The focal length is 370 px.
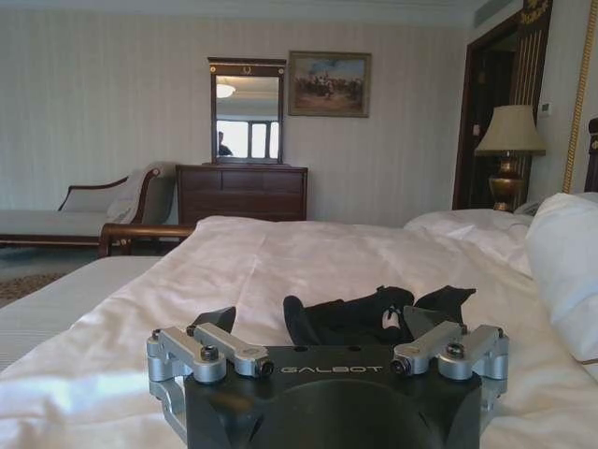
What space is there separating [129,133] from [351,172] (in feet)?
7.41

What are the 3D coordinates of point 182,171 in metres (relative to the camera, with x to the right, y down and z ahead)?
(-1.051, -0.503, 3.250)

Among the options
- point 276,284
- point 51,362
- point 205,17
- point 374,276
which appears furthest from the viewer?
point 205,17

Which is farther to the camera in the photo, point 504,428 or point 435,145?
point 435,145

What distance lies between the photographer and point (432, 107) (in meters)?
3.72

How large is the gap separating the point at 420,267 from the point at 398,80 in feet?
10.36

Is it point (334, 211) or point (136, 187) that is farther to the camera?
point (334, 211)

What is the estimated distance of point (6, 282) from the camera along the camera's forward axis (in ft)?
8.64

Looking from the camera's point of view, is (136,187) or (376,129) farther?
(376,129)

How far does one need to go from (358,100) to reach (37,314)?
3.30 metres

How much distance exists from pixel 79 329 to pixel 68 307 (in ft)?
2.16

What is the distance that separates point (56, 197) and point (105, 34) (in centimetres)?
167.0

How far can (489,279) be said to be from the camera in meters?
0.94

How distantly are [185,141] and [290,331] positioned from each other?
3431mm

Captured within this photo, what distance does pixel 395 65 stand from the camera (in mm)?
3637

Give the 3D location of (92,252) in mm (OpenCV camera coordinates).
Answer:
(-1944, 220, 3404)

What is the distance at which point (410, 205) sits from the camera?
3.87m

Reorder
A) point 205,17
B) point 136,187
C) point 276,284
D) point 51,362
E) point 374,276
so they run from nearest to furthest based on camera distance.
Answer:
point 51,362 → point 276,284 → point 374,276 → point 136,187 → point 205,17

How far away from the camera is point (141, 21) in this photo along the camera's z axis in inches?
136.19

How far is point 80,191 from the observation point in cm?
360.1

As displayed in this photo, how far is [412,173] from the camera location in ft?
12.53

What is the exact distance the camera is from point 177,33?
3.49m

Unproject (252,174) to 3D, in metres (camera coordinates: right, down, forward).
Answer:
(-0.434, -0.482, 3.284)
